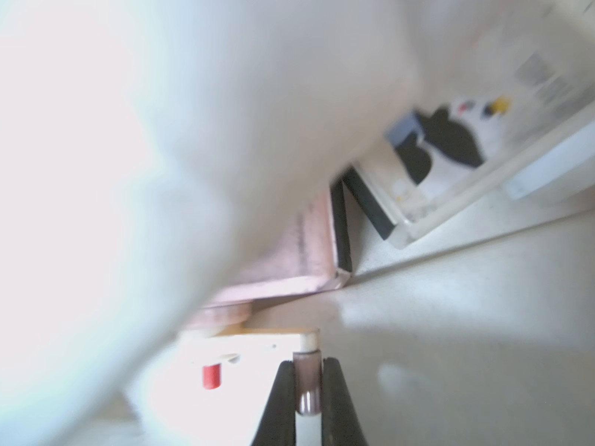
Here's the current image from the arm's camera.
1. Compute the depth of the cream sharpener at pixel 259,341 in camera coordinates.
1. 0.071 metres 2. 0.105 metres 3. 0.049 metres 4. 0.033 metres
2. 0.105 metres
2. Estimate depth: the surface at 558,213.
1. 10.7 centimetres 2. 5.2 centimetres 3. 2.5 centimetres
1. 10.7 centimetres
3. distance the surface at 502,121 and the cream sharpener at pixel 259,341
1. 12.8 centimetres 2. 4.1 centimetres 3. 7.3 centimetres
1. 12.8 centimetres
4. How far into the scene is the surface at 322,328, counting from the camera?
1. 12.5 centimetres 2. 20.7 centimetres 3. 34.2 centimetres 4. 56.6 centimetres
1. 12.5 centimetres
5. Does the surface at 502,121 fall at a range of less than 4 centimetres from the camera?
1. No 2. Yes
1. No
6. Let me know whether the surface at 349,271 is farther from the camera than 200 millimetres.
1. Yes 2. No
2. No
